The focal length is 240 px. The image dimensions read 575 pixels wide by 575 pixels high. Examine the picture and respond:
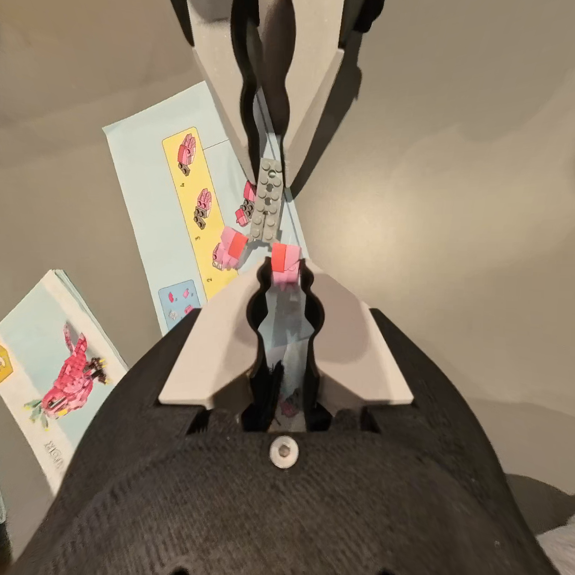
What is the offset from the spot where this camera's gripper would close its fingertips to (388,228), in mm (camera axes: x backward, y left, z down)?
(-7, -67, -24)

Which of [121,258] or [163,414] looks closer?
[163,414]

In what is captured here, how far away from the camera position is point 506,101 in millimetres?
144

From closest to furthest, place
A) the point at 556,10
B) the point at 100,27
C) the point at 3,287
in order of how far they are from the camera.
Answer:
1. the point at 556,10
2. the point at 100,27
3. the point at 3,287

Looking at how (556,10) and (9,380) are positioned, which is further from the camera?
(9,380)

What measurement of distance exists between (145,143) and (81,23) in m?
0.106

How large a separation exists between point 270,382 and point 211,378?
0.386 feet

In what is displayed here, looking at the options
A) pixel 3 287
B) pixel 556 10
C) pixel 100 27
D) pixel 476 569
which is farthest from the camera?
pixel 3 287

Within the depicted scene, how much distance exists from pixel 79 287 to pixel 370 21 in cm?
26.3

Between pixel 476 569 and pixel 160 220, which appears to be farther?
pixel 160 220

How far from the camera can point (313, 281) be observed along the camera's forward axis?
11.5 cm

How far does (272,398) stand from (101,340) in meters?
0.148

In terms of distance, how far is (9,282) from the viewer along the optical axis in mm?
213

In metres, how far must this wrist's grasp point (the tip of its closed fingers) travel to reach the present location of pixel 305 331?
0.051

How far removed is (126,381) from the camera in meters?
0.068

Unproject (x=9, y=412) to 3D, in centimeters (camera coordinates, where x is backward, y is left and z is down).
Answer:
(-22.1, 25.5, 11.4)

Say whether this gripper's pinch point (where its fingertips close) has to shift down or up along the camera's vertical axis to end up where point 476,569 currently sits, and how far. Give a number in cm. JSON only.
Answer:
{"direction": "down", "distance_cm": 5.8}

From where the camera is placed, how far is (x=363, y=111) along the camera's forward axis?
15.7cm

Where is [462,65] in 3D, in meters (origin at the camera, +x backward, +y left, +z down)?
(-0.146, -0.106, -0.134)

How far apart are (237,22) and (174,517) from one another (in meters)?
0.168

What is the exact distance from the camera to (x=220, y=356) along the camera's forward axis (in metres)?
0.075

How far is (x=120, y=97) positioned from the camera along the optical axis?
184 mm

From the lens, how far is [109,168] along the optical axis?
18.9cm

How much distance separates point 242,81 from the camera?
0.369 feet

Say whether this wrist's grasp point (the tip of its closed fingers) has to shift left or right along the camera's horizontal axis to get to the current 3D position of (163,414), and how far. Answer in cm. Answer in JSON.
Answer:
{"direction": "left", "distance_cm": 3.1}

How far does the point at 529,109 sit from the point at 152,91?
0.250 meters

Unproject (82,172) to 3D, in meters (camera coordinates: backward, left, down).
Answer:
(-0.194, 0.164, -0.092)
